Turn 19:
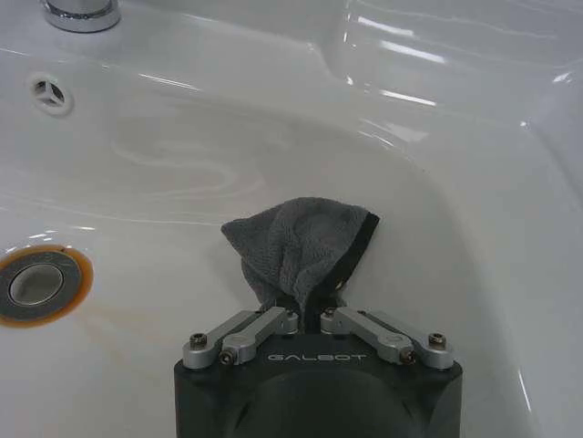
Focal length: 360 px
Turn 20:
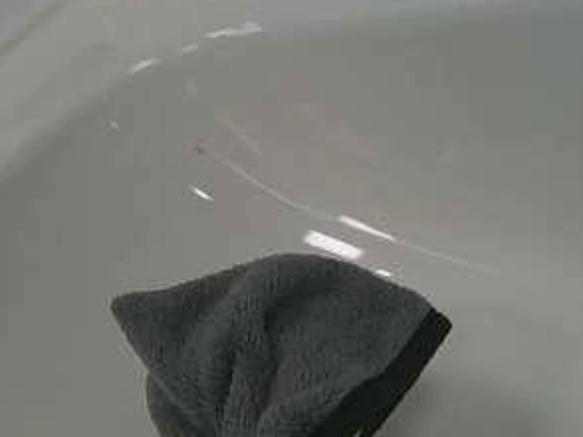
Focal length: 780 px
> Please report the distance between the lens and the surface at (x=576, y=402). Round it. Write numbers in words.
twenty-seven centimetres
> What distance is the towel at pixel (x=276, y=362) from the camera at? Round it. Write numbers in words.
nineteen centimetres
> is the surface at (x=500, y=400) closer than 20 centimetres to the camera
no
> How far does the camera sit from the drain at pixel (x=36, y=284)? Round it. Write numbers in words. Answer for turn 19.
twenty-six centimetres
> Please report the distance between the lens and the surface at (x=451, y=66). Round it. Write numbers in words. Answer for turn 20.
twenty-eight centimetres
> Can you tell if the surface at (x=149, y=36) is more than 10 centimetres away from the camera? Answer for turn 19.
yes
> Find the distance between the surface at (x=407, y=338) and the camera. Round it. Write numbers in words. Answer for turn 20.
twenty centimetres
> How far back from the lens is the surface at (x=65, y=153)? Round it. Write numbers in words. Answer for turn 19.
twenty-six centimetres
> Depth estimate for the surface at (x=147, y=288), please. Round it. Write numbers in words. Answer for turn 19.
twenty-seven centimetres
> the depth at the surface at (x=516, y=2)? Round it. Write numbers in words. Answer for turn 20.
twenty-six centimetres
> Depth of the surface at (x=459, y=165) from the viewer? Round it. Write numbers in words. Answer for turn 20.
twenty-nine centimetres
